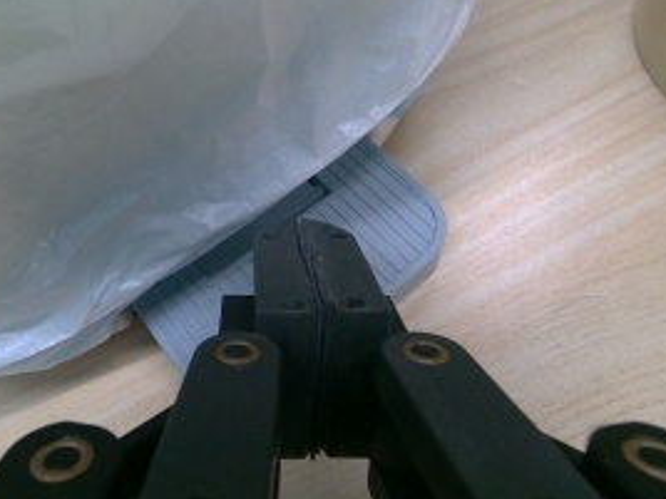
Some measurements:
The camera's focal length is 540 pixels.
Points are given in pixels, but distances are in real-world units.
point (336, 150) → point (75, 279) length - 2.1 in
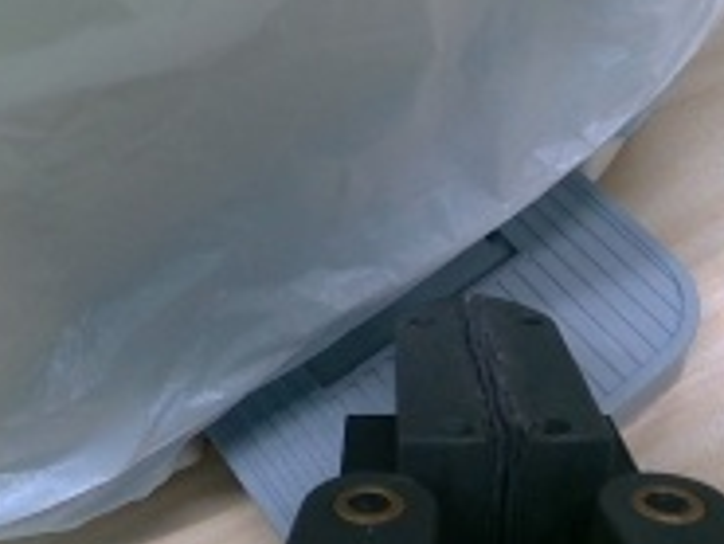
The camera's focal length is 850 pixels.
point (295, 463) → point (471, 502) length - 1.8 in
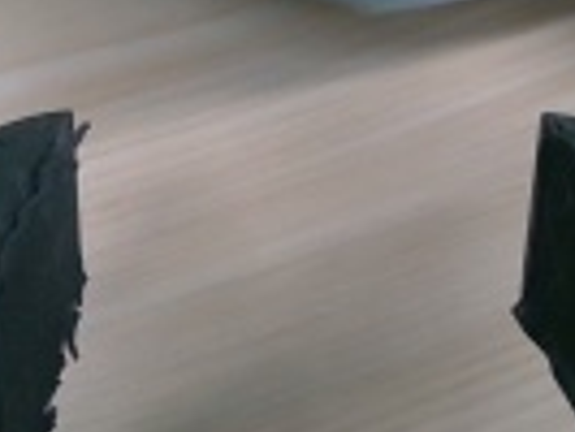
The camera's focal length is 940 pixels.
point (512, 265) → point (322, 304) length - 1.2 in
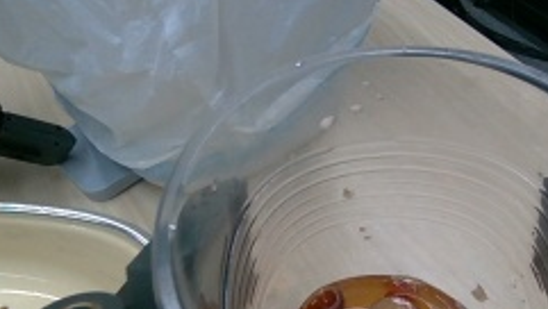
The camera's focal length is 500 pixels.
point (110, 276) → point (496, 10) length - 71.6 in
